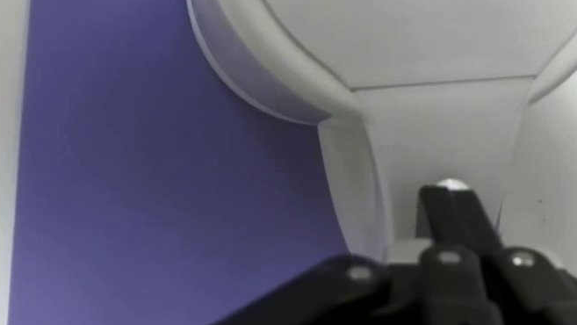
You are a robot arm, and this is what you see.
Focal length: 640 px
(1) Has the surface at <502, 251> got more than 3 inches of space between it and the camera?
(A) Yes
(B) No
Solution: (A)
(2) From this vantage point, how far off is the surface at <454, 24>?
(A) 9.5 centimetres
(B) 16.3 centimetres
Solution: (B)
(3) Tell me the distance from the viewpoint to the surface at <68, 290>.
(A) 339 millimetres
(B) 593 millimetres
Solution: (A)
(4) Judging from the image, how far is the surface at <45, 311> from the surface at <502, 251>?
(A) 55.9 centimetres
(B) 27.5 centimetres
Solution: (B)
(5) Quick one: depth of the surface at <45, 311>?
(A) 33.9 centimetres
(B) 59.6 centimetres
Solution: (A)
